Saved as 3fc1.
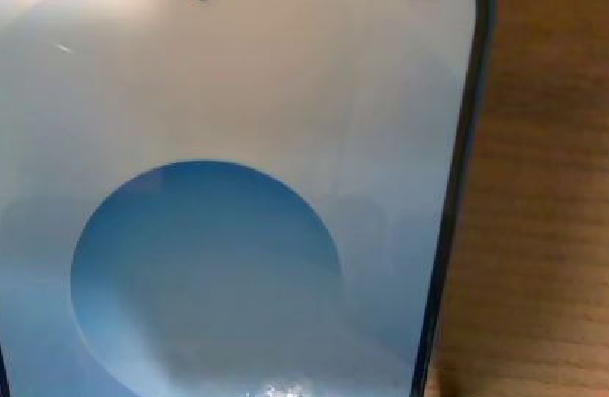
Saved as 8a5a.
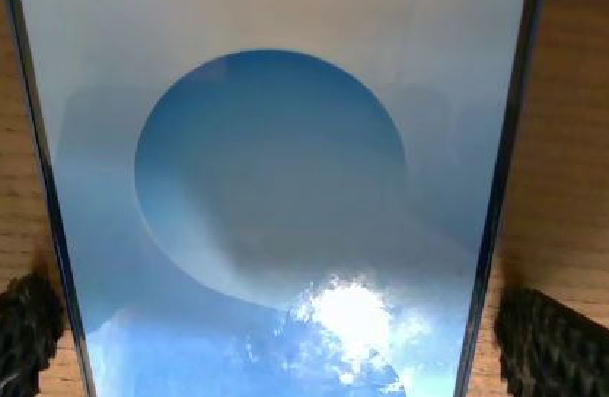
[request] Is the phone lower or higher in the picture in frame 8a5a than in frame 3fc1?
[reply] higher
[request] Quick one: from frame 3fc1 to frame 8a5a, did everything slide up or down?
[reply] up
